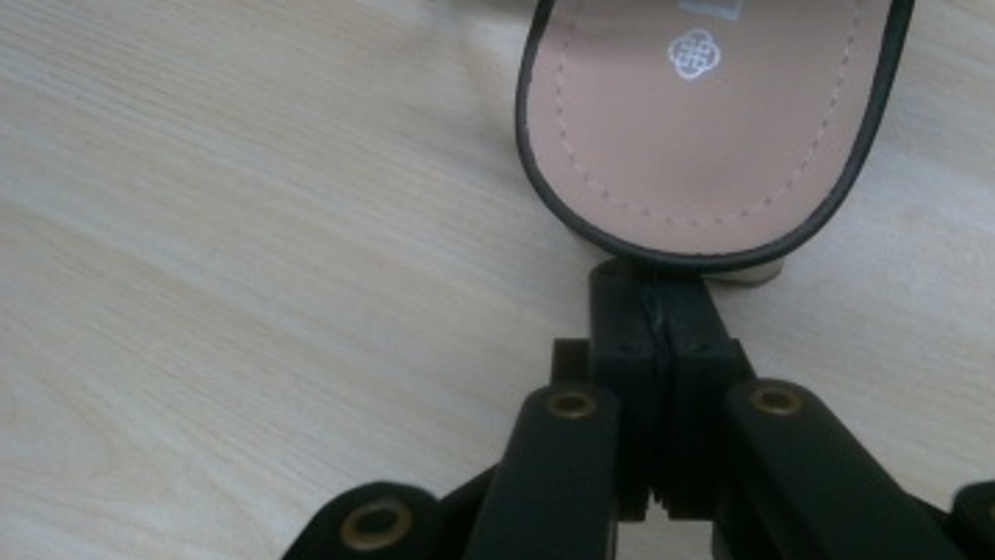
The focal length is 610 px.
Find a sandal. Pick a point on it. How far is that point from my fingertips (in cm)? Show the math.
Where the fingertips would meet: pixel (631, 298), depth ~ 11.2 cm
Sandal: pixel (716, 34), depth ~ 11.0 cm
Ahead = object depth - fingertip depth = 11.0 - 11.2 = -0.2 cm
Right of the fingertips ~ 1.5 cm
Down from the fingertips ~ -4.8 cm
Straight-line distance = sqrt(ahead**2 + right**2 + down**2) = sqrt((-0.2)**2 + 1.5**2 + (-4.8)**2) = 5.0 cm
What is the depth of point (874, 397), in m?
0.12
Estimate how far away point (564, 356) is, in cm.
9.0
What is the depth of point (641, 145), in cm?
8.9
